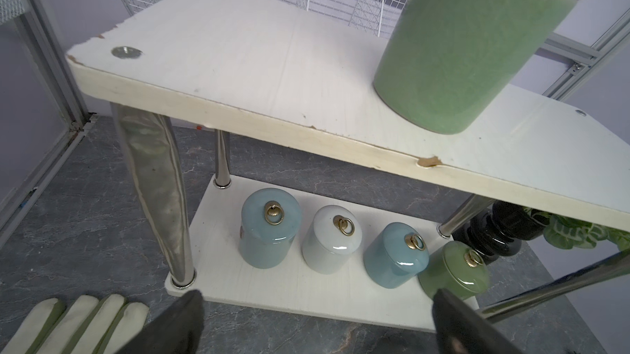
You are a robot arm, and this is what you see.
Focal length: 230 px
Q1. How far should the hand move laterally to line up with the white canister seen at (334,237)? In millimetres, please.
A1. 29 millimetres right.

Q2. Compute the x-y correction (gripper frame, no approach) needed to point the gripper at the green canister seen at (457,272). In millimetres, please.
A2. 214 millimetres right, 196 millimetres down.

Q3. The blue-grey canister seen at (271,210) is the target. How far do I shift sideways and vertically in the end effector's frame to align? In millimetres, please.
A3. 53 millimetres left, 92 millimetres down.

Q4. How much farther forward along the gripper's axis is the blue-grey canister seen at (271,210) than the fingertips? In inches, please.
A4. 7.4 inches.

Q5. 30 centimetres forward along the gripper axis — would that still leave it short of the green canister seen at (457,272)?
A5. No.

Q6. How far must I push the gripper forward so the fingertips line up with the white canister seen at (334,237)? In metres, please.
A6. 0.184 metres.

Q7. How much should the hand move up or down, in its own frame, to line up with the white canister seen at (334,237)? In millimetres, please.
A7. 133 millimetres down.

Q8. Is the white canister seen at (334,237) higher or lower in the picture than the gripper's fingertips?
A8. Higher.

